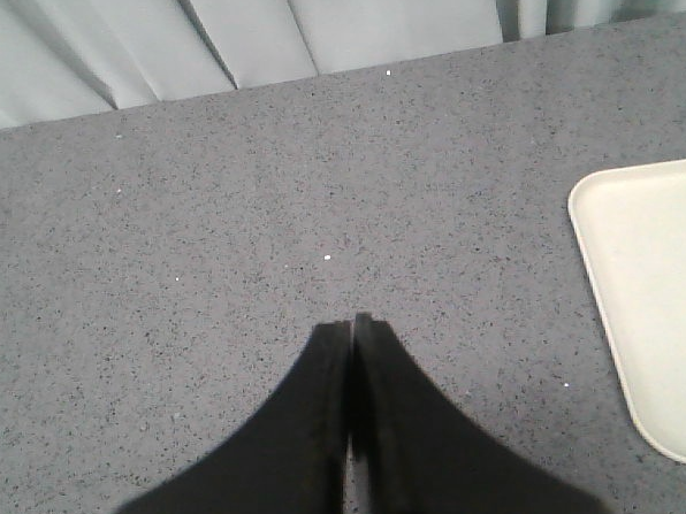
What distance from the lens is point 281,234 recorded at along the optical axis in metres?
0.49

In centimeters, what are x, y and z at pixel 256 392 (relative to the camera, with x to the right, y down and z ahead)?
(-6.4, 10.0, 42.4)

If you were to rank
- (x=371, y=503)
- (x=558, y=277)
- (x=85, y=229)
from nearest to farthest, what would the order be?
(x=371, y=503), (x=558, y=277), (x=85, y=229)

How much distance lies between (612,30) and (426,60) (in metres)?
0.18

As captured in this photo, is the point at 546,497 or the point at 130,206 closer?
the point at 546,497

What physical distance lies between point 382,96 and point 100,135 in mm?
306

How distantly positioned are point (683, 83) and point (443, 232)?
0.834ft

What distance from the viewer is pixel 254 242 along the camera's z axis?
0.49m

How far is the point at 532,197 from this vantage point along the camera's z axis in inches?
18.14

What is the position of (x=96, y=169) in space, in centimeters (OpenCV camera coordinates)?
(-25.3, -9.0, 58.2)

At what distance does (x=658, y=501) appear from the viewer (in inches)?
13.29

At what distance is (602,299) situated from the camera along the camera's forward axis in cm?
40.3

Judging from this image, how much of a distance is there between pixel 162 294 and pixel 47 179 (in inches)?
8.49

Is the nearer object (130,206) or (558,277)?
(558,277)

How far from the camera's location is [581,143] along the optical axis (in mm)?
477

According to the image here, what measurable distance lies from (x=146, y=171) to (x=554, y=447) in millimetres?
438

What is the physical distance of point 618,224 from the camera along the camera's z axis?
42.9 centimetres

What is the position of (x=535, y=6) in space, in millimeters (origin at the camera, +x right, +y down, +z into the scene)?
(187, -243, 537)

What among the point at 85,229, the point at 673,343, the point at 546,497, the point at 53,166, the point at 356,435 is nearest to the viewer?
the point at 546,497

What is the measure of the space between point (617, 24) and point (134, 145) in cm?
50.0

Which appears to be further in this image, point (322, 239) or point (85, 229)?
point (85, 229)

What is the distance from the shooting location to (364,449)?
94 millimetres

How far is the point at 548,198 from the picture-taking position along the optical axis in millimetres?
457
